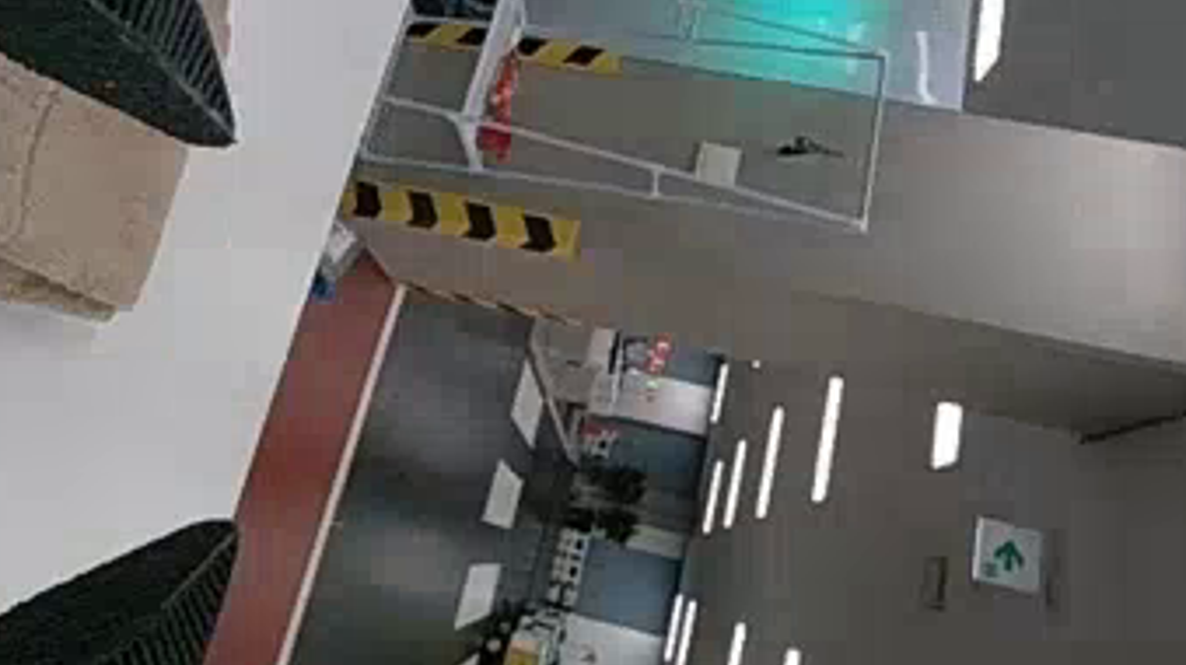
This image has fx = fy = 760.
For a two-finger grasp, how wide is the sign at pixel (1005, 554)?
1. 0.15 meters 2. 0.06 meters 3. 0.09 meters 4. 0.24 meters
4
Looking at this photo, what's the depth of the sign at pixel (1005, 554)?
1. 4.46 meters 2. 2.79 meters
2
